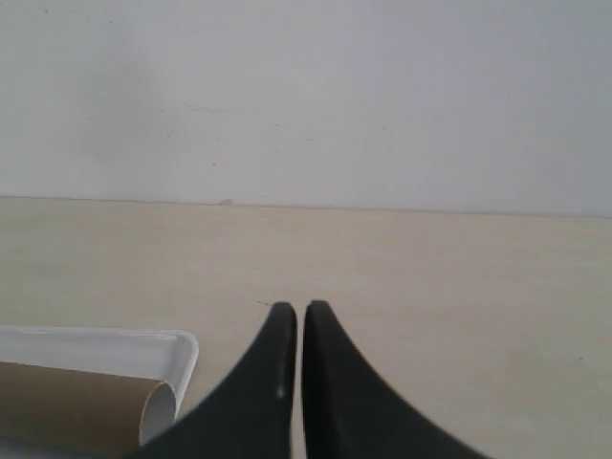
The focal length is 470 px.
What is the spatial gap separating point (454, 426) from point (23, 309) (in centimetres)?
44.4

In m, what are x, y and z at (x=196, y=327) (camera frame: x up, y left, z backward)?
(-0.115, 0.107, -0.468)

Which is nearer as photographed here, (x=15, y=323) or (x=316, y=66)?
(x=15, y=323)

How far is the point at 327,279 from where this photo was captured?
0.540 m

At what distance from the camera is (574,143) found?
2.025 feet

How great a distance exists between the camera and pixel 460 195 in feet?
2.214

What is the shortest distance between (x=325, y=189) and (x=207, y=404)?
2.088ft

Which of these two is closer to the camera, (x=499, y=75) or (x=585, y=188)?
(x=499, y=75)

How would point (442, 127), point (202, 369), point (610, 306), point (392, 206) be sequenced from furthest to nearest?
point (392, 206) → point (442, 127) → point (610, 306) → point (202, 369)

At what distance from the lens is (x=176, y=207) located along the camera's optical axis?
0.743m

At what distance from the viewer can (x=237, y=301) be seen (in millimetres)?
507

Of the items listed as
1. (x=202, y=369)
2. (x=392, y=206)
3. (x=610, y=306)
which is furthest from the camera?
(x=392, y=206)

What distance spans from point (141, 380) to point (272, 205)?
0.419m

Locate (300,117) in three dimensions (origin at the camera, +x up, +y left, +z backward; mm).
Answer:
(131, 5, -658)

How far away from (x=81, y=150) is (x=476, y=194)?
599mm

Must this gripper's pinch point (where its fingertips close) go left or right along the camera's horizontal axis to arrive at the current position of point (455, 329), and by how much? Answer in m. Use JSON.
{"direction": "right", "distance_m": 0.145}

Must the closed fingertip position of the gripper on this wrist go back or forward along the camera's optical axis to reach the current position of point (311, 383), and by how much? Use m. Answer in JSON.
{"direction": "back", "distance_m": 0.029}

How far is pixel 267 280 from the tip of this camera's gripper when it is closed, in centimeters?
42.7

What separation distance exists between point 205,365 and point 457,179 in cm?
43.0

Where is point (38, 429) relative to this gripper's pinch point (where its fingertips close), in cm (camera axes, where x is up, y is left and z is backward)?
(-11.7, 18.0, -20.3)

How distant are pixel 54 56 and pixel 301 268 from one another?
1.533 feet

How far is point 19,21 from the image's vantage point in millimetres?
658

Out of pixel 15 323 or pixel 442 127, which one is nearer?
pixel 15 323

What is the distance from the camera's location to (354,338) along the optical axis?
1.462 ft

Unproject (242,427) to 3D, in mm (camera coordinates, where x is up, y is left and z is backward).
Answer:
(-30, 9, -65)

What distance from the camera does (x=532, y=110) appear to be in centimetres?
60.7

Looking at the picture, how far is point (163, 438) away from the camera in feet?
0.205
